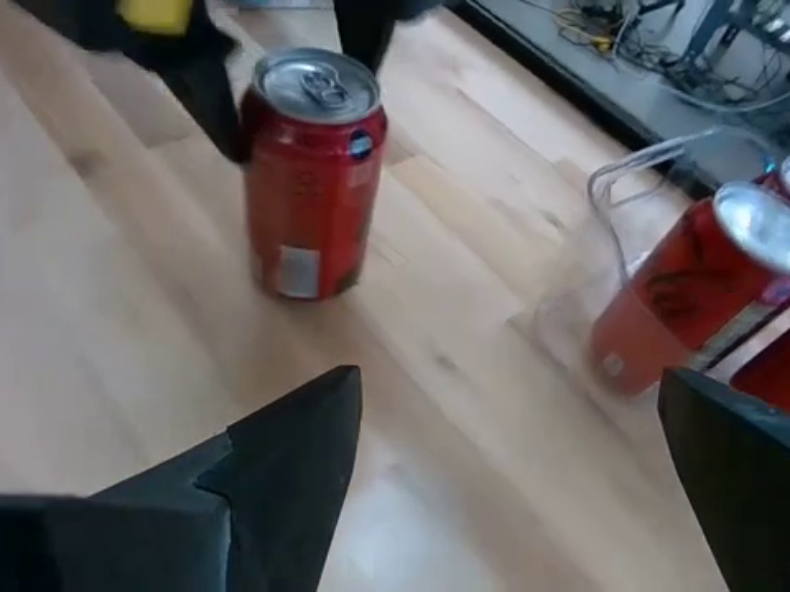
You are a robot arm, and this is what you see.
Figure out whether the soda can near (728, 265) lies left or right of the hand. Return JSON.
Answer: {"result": "right"}
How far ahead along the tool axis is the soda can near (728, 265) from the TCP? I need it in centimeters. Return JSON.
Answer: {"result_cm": 12.9}
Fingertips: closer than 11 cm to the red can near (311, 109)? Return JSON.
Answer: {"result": false}
